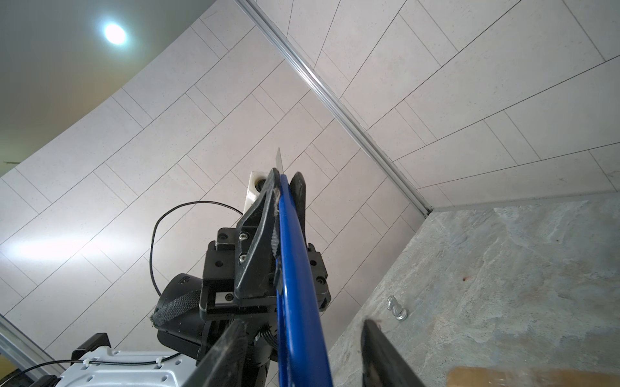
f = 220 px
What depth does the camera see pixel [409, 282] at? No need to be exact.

roughly 56 cm

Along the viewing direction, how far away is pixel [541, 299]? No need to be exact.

roughly 33 cm

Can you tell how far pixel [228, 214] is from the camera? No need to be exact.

roughly 66 cm

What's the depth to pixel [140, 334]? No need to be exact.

roughly 60 cm

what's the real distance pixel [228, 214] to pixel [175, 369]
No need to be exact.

roughly 45 cm

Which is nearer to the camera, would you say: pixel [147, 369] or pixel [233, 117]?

pixel [147, 369]

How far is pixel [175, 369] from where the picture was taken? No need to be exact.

roughly 25 cm

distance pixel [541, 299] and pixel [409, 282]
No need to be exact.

roughly 25 cm

